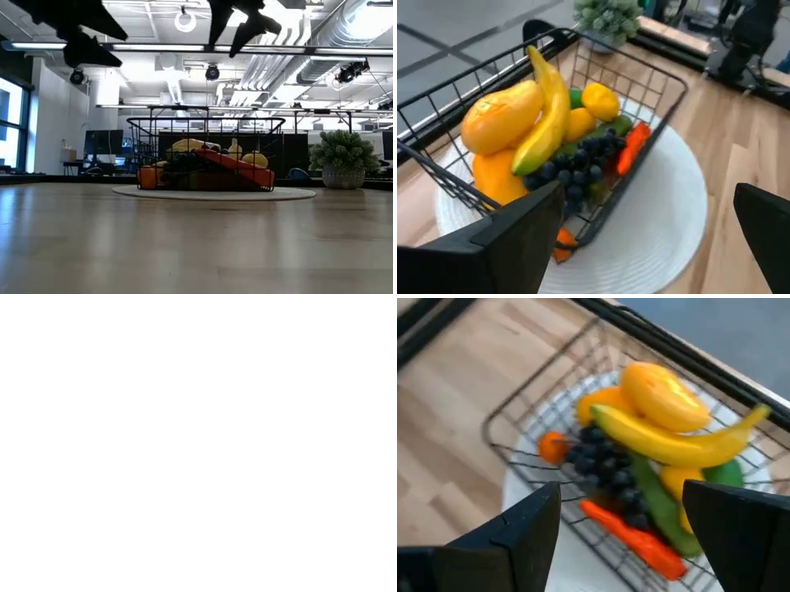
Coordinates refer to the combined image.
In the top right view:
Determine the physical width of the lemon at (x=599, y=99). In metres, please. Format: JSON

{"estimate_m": 0.064}

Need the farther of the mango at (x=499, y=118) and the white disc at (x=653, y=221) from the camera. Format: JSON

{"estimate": "white disc"}

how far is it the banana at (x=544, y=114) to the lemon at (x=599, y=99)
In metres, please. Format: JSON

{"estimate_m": 0.084}

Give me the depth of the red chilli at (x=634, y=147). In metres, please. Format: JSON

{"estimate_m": 0.364}

